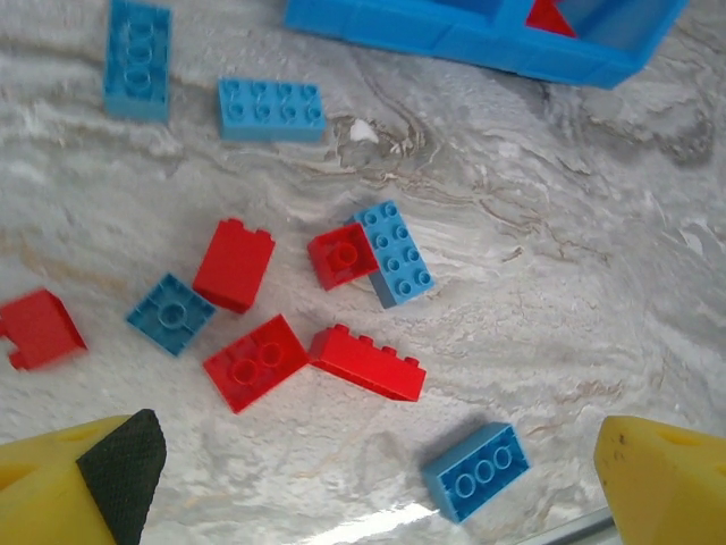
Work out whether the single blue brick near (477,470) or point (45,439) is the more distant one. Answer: The single blue brick near (477,470).
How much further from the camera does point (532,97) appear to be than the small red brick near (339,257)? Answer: ~123mm.
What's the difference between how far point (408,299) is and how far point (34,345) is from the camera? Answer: ~92mm.
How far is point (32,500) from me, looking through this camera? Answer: ~61mm.
